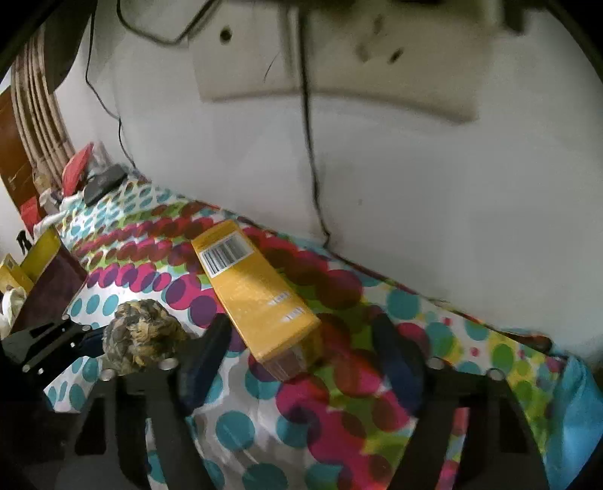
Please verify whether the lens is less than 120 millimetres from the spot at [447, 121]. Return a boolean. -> true
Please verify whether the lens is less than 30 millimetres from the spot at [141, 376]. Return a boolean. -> false
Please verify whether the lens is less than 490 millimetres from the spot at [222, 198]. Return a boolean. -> true
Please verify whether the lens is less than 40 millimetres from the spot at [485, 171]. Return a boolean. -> false
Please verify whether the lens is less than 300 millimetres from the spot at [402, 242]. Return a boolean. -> true
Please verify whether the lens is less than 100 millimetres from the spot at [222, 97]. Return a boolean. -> false
